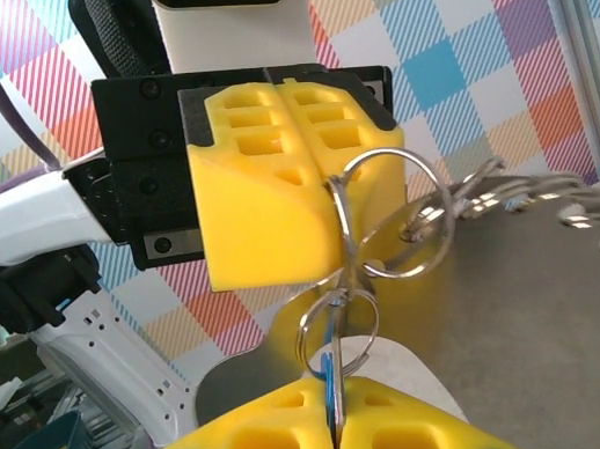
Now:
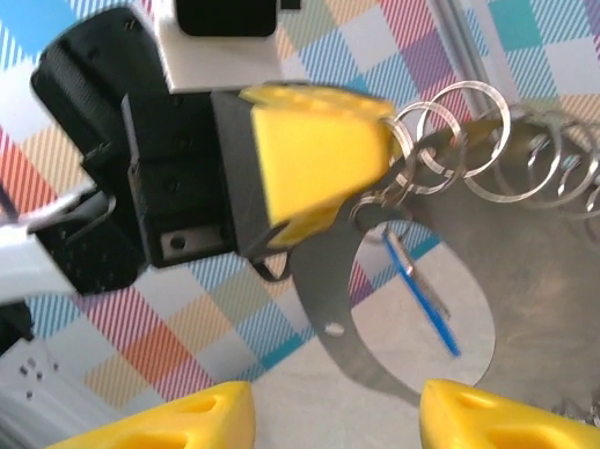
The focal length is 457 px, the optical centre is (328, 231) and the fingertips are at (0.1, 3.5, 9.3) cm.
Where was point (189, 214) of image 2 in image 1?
[171, 218]
